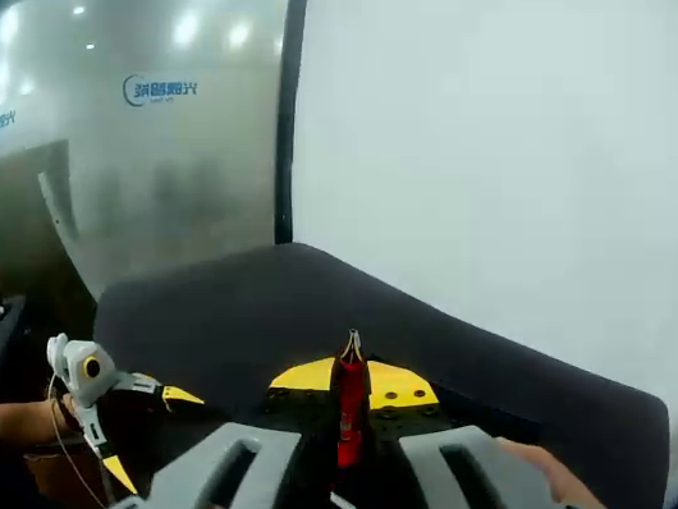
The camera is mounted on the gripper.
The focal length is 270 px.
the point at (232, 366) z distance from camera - 0.40 m
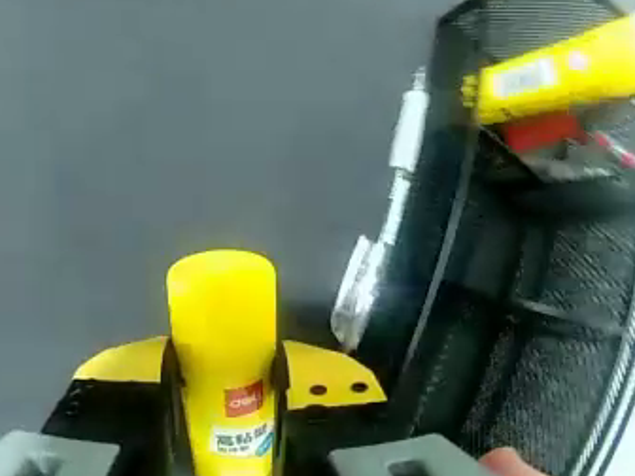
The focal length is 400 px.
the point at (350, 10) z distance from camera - 0.17 m
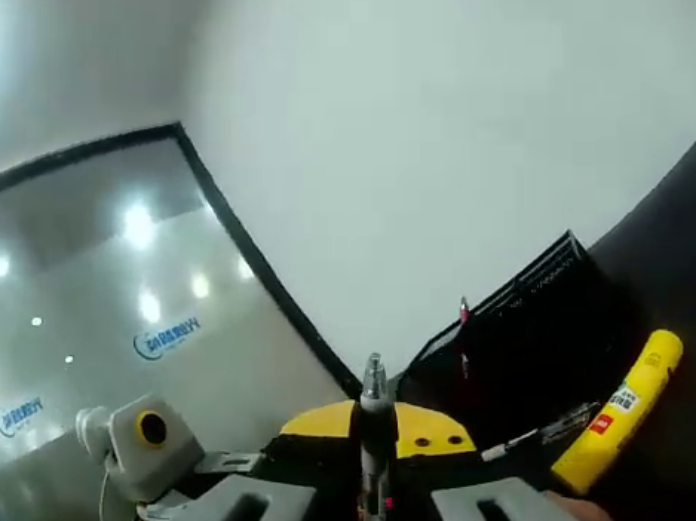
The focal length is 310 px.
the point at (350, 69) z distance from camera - 0.66 m
